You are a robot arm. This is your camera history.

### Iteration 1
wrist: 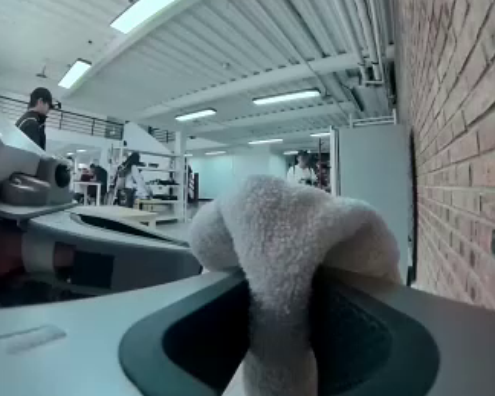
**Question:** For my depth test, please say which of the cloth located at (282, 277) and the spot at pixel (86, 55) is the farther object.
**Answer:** the spot at pixel (86, 55)

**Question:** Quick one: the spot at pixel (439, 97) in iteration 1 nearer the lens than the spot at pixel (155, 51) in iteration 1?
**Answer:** yep

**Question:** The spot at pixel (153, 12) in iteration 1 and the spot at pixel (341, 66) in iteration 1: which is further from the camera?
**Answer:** the spot at pixel (341, 66) in iteration 1


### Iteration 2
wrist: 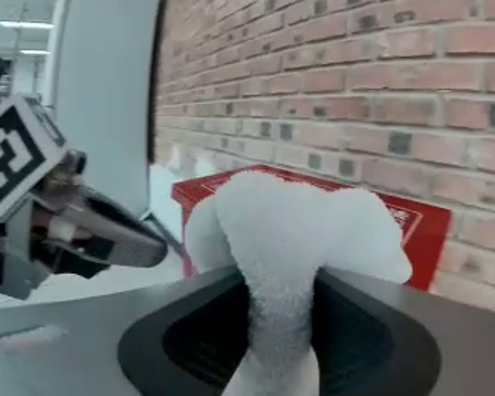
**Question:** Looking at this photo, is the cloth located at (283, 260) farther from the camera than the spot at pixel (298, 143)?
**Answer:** nope


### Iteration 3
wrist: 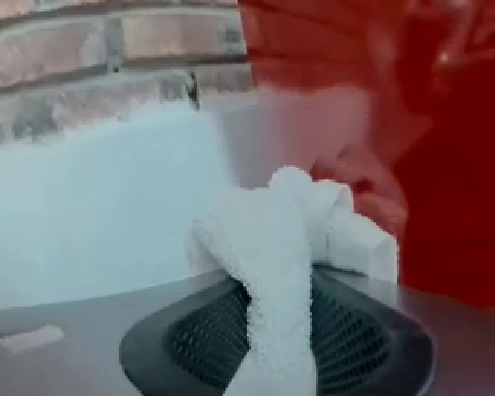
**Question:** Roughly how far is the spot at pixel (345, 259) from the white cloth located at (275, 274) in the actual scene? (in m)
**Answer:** 0.03 metres

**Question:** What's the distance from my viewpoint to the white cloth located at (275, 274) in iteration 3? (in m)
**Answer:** 0.09 metres

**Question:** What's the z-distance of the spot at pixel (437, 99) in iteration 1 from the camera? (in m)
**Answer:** 0.52 metres

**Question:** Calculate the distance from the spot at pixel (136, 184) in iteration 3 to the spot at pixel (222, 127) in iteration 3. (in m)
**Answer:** 0.09 metres

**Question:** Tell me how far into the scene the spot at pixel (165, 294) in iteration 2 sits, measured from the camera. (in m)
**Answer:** 0.08 metres

